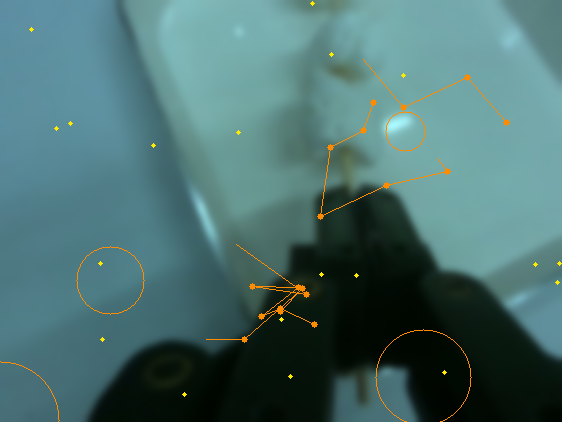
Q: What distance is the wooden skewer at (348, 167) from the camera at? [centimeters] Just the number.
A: 11.0
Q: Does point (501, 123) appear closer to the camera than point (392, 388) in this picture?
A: No
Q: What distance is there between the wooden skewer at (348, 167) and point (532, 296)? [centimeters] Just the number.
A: 7.6
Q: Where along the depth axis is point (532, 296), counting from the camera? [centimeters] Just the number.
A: 12.7
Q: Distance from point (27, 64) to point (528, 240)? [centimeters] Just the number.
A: 17.6
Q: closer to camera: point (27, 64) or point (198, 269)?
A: point (198, 269)
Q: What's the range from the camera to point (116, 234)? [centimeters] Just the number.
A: 12.7
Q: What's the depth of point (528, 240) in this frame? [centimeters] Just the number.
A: 13.1
